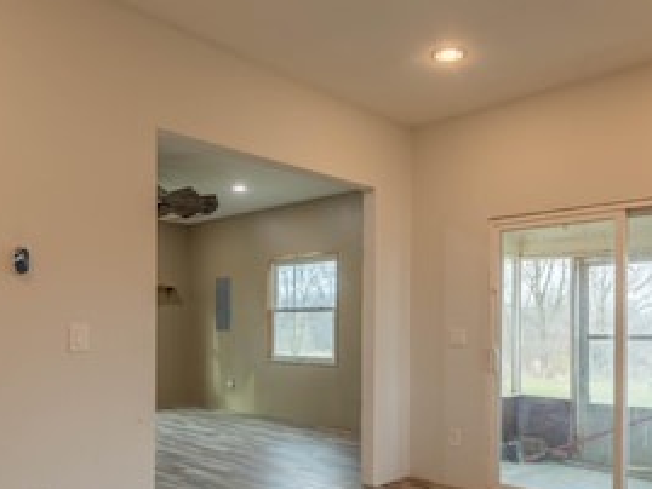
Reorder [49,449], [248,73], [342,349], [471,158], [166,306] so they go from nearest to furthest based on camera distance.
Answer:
[49,449], [248,73], [471,158], [342,349], [166,306]

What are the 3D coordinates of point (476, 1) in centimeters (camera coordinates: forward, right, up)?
(304, 74, 115)

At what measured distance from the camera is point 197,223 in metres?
9.16

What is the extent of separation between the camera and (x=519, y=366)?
4.17 meters

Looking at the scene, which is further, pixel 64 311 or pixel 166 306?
pixel 166 306

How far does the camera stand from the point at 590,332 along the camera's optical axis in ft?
12.5

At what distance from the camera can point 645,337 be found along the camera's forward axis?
3521mm

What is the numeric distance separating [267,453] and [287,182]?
2850 millimetres

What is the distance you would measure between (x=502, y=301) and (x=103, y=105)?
2.79m

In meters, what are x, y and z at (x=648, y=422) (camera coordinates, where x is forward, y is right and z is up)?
(3.49, 2.02, -1.12)

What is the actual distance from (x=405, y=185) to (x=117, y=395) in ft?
8.99

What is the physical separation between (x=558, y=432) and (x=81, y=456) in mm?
3027

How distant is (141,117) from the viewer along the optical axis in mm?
3224

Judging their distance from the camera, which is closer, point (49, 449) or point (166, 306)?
point (49, 449)

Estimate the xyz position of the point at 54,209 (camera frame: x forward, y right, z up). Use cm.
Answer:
(287, -121, 13)

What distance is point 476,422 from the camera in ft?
13.7

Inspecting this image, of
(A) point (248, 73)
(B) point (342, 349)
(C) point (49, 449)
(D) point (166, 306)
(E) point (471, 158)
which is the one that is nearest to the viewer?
(C) point (49, 449)

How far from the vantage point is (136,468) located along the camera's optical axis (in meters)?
3.01

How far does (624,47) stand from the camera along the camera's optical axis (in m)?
3.42

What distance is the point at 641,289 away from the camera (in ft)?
11.7

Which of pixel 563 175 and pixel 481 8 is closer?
pixel 481 8

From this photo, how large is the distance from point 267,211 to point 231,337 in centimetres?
188

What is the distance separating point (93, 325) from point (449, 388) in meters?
2.57
